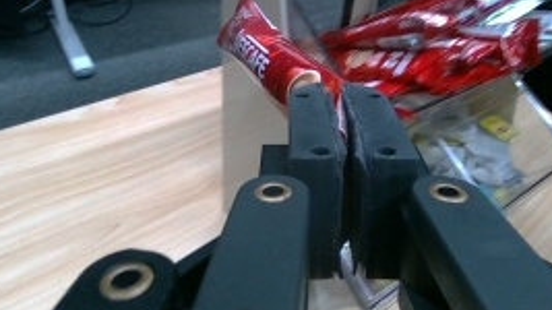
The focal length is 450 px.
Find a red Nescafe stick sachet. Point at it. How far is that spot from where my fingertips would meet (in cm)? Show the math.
Where the fingertips would meet: pixel (327, 125), depth ≈ 11.4 cm
Red Nescafe stick sachet: pixel (282, 67), depth ≈ 12.9 cm
Forward = object depth − fingertip depth = 12.9 − 11.4 = 1.5 cm
Right of the fingertips ≈ -1.2 cm
Down from the fingertips ≈ -1.6 cm
Straight-line distance = √(forward² + right² + down²) = √(1.5² + (-1.2)² + (-1.6)²) = 2.5 cm
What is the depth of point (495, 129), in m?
0.426
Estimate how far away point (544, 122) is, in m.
0.413
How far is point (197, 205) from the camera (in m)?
0.416
